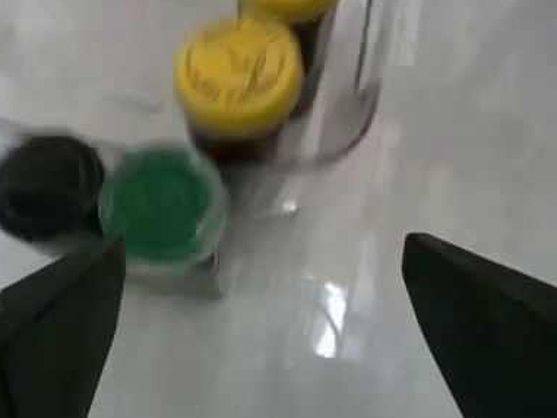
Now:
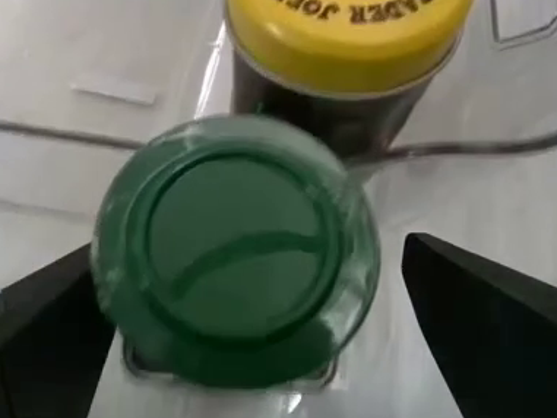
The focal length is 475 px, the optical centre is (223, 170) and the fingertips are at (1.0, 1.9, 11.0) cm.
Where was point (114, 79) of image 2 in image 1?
[132, 91]
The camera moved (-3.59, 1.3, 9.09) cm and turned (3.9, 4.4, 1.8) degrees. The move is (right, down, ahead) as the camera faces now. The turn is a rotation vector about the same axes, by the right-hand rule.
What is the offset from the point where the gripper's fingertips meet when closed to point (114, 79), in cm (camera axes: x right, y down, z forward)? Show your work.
Match in image 1: (132, 91)
Lens distortion: small
Corrected for the turn = (132, 91) rotated by (-3.9, -4.4, -1.8) degrees = (93, 126)
Parallax in y = 126 - 79 = 47 px
Pixels from centre = 126 - 170 = -44 px
Depth = (focal length × move down - pixels from centre × move ahead) / parallax = (475 × 1.3 - (-44) × 9.09) / 47 = (617.5 - (-399.96)) / 47 = 1017.46 / 47 = 21.6 cm
Right of the camera = (x - centre x) × depth / focal length = (114 - 223) × 21.6 / 475 = -5.0 cm
Down from the camera = (y - centre y) × depth / focal length = (79 - 170) × 21.6 / 475 = -4.1 cm
From the fingertips = (right, down, depth) - fingertips = (-5.0, -4.1, 21.6) - (1.0, 1.9, 11.0) = (-6.0, -6.0, 10.6) cm
Would the fingertips close on that exact spot? no
